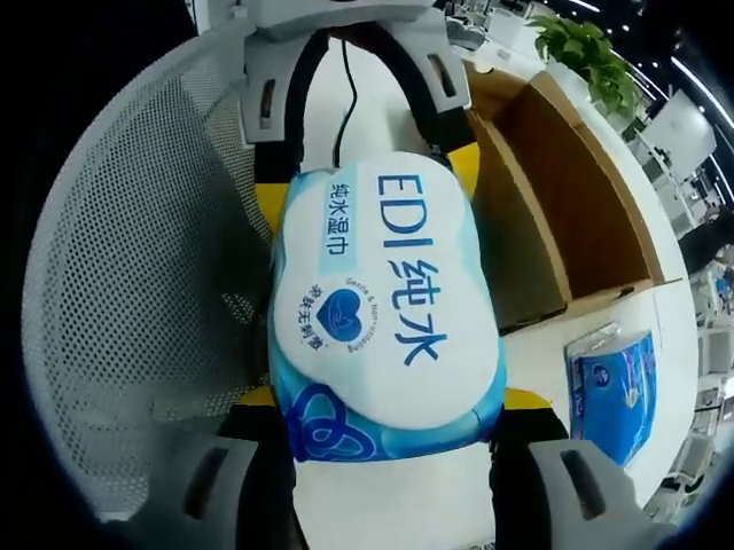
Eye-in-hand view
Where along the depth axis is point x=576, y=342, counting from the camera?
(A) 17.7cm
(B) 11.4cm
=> (A)
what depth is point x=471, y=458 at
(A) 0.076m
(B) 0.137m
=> (B)
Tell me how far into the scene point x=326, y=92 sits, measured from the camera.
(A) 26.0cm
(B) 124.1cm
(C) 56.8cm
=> (A)
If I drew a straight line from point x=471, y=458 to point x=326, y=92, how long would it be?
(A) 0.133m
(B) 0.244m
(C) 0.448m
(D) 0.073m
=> (C)
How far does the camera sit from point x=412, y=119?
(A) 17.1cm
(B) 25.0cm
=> (B)
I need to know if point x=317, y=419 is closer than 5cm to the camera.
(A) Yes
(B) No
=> (B)
